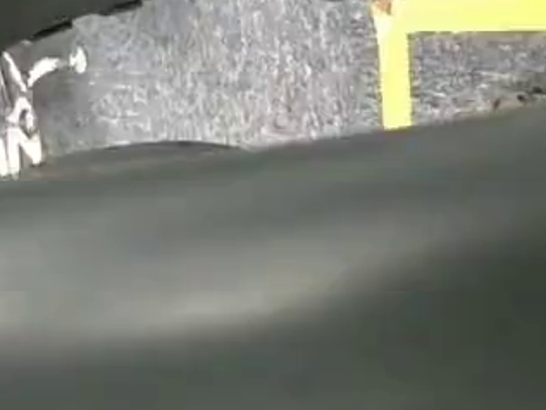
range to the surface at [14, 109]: 1.56 m
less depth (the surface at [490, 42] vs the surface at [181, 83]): The surface at [490, 42]
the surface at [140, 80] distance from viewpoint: 1.30 m
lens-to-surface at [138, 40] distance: 1.28 m
